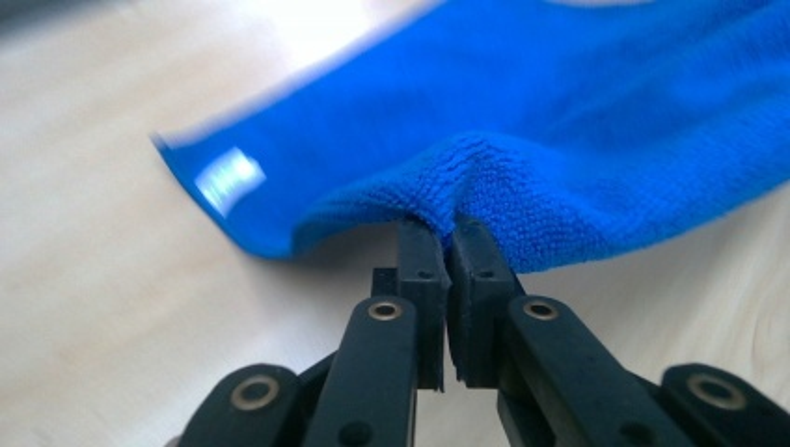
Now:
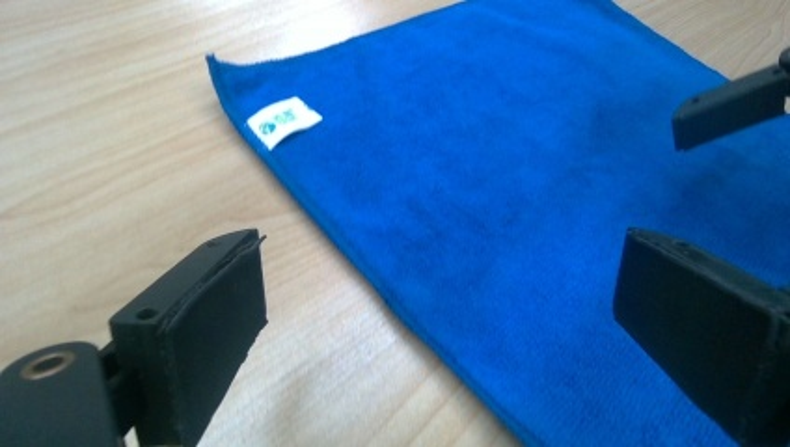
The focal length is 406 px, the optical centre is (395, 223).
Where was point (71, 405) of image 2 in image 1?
on the gripper
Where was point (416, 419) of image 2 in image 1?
hidden
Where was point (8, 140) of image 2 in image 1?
out of view
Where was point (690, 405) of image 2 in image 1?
hidden
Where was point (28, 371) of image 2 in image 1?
on the gripper
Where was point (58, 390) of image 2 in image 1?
on the gripper
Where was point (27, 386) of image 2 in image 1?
on the gripper
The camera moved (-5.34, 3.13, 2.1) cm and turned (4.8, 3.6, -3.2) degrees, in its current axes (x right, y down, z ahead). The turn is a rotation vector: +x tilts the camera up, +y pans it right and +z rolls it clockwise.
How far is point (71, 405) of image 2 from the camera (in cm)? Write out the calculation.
Match in image 1: it moves with the camera, so can't triangulate
Depth ≈ 5.1 cm
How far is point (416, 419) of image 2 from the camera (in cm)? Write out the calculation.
Match in image 1: hidden, so can't triangulate
Depth ≈ 14.1 cm
